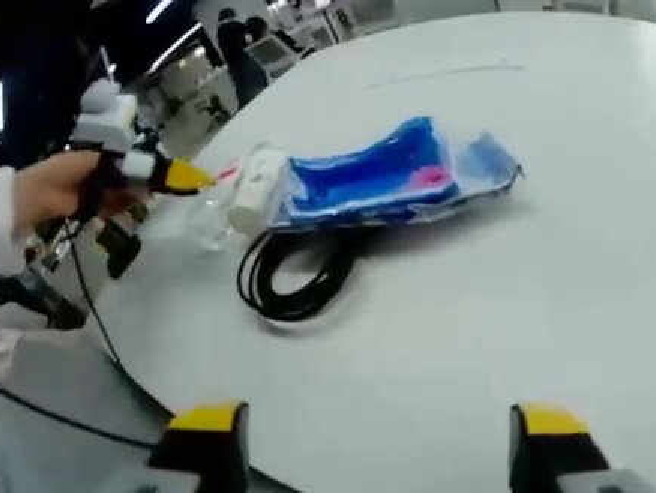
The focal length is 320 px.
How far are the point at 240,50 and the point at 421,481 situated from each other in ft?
12.365

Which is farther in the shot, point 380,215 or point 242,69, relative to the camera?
point 242,69

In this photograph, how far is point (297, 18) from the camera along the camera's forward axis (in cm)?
308.9

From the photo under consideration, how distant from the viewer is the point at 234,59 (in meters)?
3.053

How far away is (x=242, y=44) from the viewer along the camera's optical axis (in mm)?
2854

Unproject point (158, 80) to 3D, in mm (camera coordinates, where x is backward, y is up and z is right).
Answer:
(-4358, 2895, -3057)

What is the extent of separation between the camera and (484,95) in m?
0.347

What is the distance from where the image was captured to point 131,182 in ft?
0.921

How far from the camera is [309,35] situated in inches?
128.12

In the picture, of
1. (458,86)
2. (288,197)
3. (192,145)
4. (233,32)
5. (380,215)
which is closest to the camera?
(380,215)

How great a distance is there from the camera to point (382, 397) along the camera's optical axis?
0.171 m

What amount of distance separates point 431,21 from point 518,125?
0.833 m

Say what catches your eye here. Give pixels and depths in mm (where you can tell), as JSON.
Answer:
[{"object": "round white bench", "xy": [602, 203], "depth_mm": 174}, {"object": "blue plastic packet", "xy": [385, 179], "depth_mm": 246}, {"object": "coiled black cable", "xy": [299, 272]}]

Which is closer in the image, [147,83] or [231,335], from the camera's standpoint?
[231,335]

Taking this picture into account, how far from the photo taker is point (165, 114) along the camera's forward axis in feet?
15.102

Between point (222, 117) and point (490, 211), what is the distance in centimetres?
493.4

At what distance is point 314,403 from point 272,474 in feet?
0.196

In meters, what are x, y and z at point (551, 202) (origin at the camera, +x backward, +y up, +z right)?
(-0.200, 0.039, 0.173)
